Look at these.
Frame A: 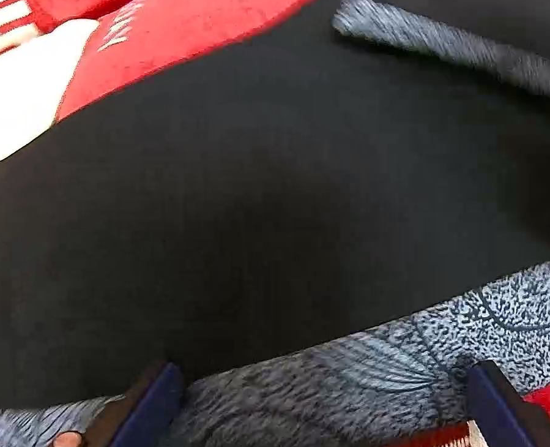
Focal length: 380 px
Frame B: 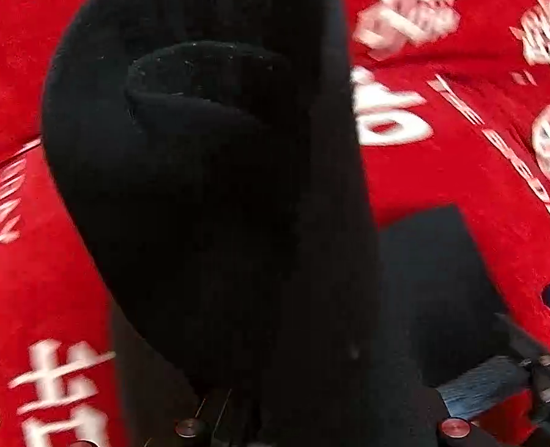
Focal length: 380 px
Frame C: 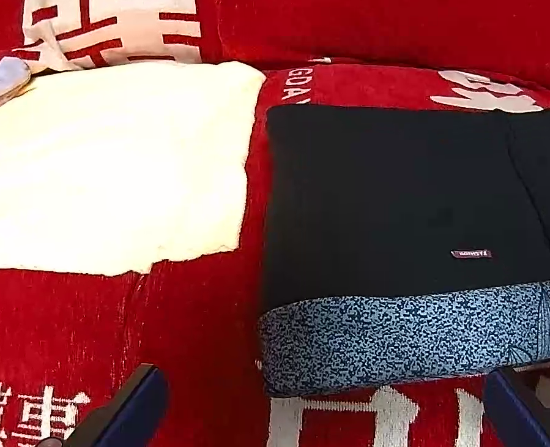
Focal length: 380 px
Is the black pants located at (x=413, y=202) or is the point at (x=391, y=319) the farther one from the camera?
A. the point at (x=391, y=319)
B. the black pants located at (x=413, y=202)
B
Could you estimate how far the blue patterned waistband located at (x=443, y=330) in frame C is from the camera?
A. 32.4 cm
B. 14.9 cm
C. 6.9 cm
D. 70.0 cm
B
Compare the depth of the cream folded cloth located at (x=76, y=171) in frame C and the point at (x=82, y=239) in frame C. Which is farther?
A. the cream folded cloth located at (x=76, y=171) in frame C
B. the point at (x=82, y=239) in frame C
A
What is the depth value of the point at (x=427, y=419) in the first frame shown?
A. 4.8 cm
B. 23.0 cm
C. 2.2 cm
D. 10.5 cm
D
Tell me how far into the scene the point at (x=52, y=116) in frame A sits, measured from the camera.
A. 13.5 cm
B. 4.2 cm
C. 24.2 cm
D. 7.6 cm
C
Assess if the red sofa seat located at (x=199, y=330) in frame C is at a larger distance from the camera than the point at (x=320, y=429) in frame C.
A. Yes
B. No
A
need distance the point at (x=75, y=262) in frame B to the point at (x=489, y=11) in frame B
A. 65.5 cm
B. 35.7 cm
A
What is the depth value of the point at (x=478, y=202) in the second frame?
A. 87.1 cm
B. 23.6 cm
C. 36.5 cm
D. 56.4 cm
C
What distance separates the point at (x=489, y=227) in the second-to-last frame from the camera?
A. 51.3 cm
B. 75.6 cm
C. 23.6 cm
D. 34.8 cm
D
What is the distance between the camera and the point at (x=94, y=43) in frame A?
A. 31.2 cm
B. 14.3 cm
A
